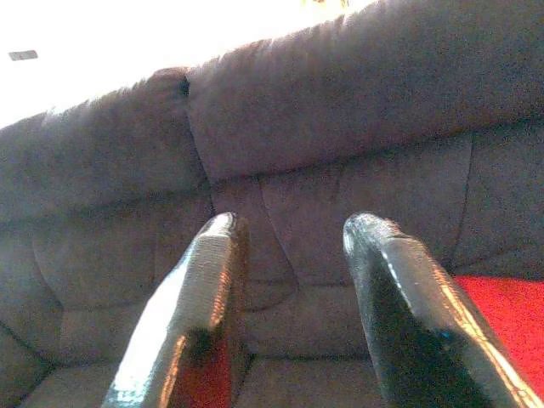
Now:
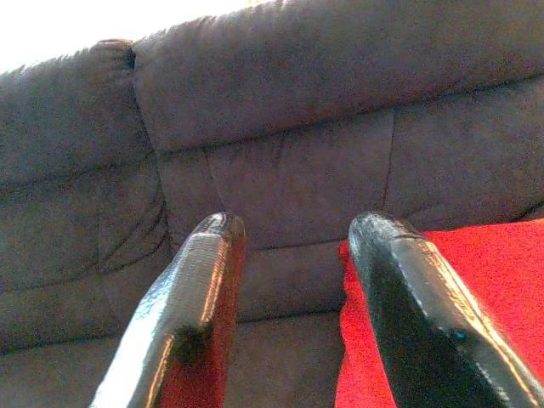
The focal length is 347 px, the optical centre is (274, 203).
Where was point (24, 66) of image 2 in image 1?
[88, 100]
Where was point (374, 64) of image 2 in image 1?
[449, 85]
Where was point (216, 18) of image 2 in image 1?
[271, 42]
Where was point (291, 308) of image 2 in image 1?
[349, 350]
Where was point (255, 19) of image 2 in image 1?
[312, 41]
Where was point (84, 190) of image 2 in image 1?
[141, 217]
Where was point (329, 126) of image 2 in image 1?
[394, 154]
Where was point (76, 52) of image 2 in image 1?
[135, 83]
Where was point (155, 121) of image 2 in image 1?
[208, 150]
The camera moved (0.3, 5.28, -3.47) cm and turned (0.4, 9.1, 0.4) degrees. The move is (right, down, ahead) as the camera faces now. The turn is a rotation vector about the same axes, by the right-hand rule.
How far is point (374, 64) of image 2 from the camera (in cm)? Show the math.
Same point in image 1: (449, 85)
Lens distortion: small
With the camera's turn undone = (449, 85) rotated by (-0.4, -9.1, -0.4) degrees = (383, 94)
Disparity in y = 94 - 64 = 30 px
Pixels from centre = 94 - 203 = -109 px
Depth = (focal length * move down - pixels from centre * move ahead) / disparity = (347 * 5.28 - (-109) * (-3.47)) / 30 = (1832.16 - 378.23) / 30 = 1453.93 / 30 = 48.5 cm
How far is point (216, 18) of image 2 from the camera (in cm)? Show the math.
Same point in image 1: (271, 42)
Lens distortion: small
With the camera's turn undone = (271, 42) rotated by (-0.4, -9.1, -0.4) degrees = (214, 43)
Disparity in y = 43 - 18 = 25 px
Pixels from centre = 43 - 203 = -160 px
Depth = (focal length * move down - pixels from centre * move ahead) / disparity = (347 * 5.28 - (-160) * (-3.47)) / 25 = (1832.16 - 555.2) / 25 = 1276.96 / 25 = 51.1 cm
